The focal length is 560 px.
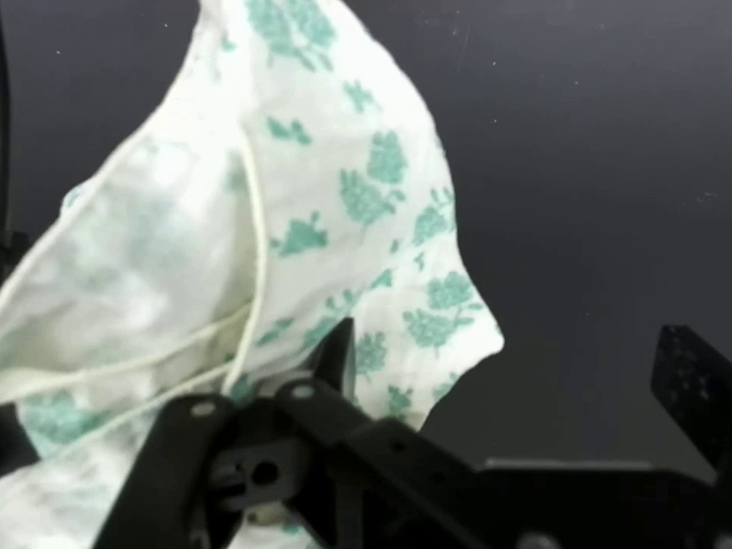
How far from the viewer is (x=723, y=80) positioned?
313 mm

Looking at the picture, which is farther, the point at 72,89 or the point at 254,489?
the point at 72,89

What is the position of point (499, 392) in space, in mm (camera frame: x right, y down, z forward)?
(89, 78, 365)

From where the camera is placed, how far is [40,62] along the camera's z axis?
33.8 centimetres

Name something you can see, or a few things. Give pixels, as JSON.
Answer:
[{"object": "cloth", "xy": [361, 199]}]

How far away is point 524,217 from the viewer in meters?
0.34

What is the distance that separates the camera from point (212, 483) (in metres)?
0.10

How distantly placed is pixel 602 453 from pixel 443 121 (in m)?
0.24

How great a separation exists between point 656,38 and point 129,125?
31.1 centimetres

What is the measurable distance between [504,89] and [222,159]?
24.9cm

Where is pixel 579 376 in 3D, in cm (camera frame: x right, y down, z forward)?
(14.0, 6.7, 35.9)

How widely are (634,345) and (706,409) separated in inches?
9.52

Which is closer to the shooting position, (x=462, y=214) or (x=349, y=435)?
(x=349, y=435)

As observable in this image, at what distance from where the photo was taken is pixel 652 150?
324 millimetres

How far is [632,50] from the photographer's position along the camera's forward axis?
31.3 centimetres

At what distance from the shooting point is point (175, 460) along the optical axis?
0.312 ft

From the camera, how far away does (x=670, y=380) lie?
146mm

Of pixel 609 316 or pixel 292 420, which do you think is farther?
pixel 609 316
